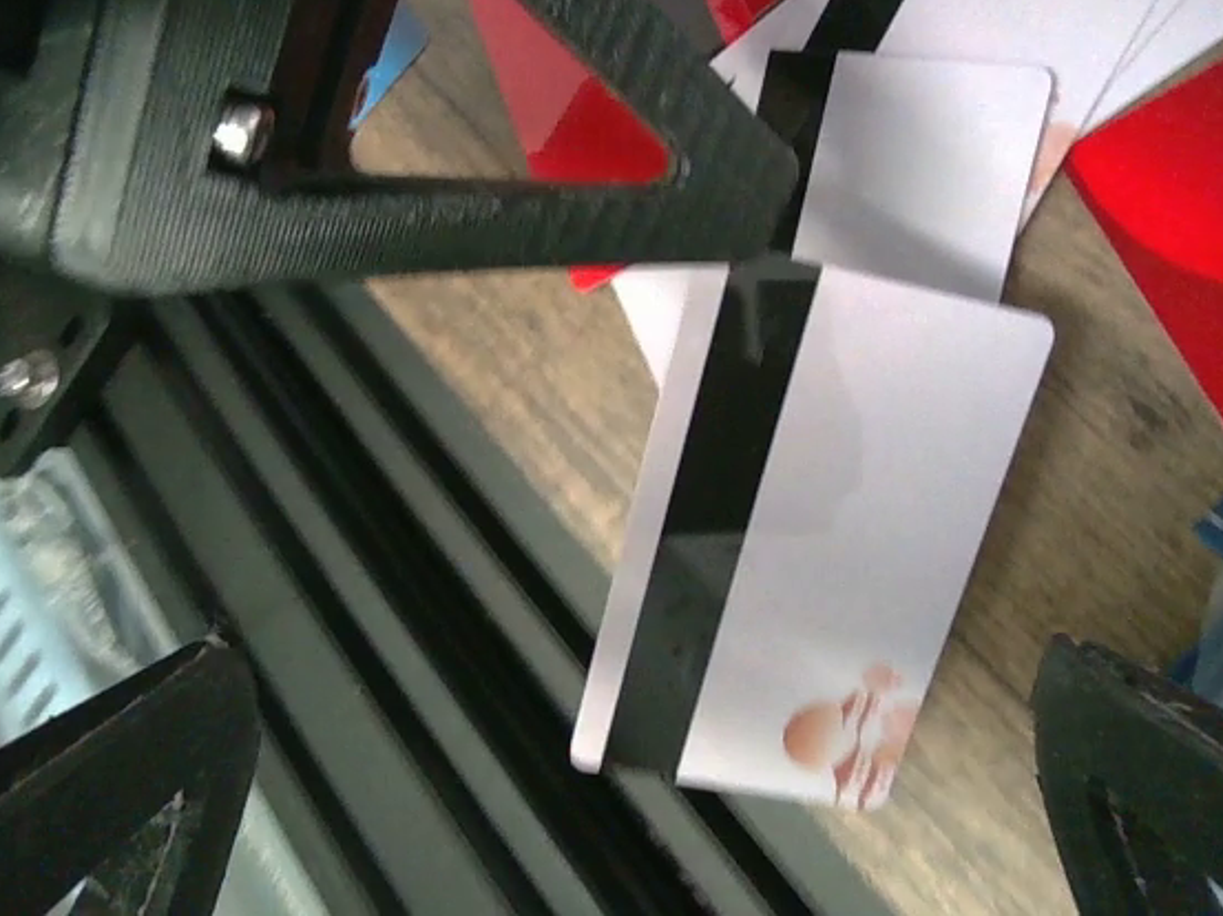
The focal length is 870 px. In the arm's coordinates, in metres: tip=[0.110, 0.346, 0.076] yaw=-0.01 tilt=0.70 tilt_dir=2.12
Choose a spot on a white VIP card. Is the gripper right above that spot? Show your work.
White VIP card: at (832, 445)
Spot straight below the gripper: (757, 640)
Error right in the picture ≈ 0.014 m
Error up in the picture ≈ 0.030 m
Picture right, in the arm's axes = (cos(yaw), sin(yaw)) = (cos(-0.01), sin(-0.01)) = (1.000, -0.010)
Picture up, in the arm's axes = (-sin(yaw), cos(yaw)) = (0.010, 1.000)
Move = error right × picture right + error up × picture up = 0.014 × (1.000, -0.010) + 0.030 × (0.010, 1.000) = (0.014, 0.030) m
Target = tip + move = (0.110, 0.346) + (0.014, 0.030) = (0.124, 0.376) m
Distance to move = √(0.014² + 0.030²) = 0.033 m
Lined up (within 0.02 m)? 0.033 ≥ 0.02, so no
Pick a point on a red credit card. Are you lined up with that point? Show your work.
Red credit card: at (1210, 186)
Spot straight below the gripper: (757, 640)
Error right in the picture ≈ 0.068 m
Error up in the picture ≈ 0.070 m
Picture right, in the arm's axes = (cos(yaw), sin(yaw)) = (cos(-0.01), sin(-0.01)) = (1.000, -0.010)
Picture up, in the arm's axes = (-sin(yaw), cos(yaw)) = (0.010, 1.000)
Move = error right × picture right + error up × picture up = 0.068 × (1.000, -0.010) + 0.070 × (0.010, 1.000) = (0.069, 0.069) m
Target = tip + move = (0.110, 0.346) + (0.069, 0.069) = (0.179, 0.415) m
Distance to move = √(0.069² + 0.069²) = 0.098 m
Lined up (within 0.02 m)? 0.098 ≥ 0.02, so no
